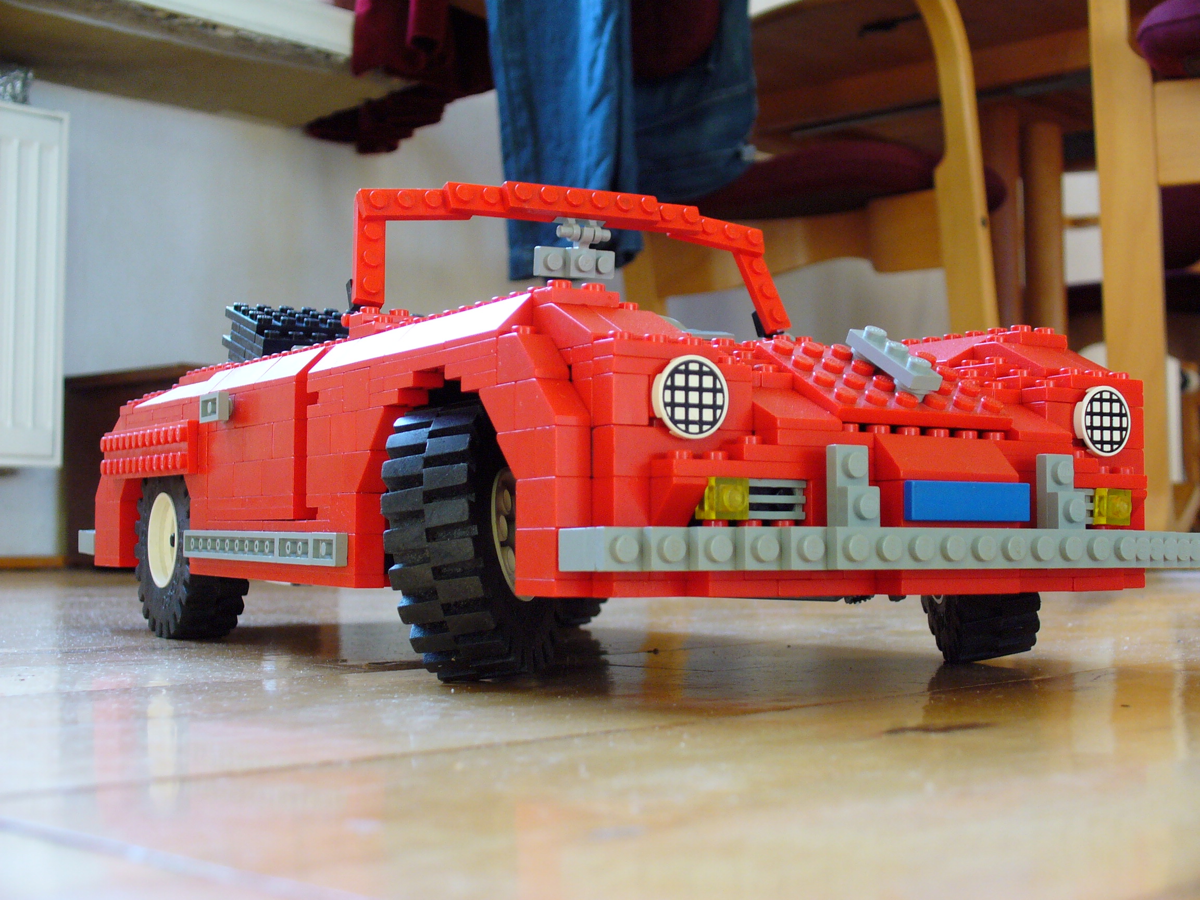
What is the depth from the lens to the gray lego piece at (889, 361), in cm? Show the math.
Edge pixels: (848, 331), (935, 390)
True size across the line of sight ≈ 2.2 cm
Size in pixels = √((935 - 848)² + (390 - 331)²) = 105 px
Focal length ≈ 1660 px
Depth = focal length · true size / size in pixels = 1660 · 2.2 / 105 = 34.8 cm
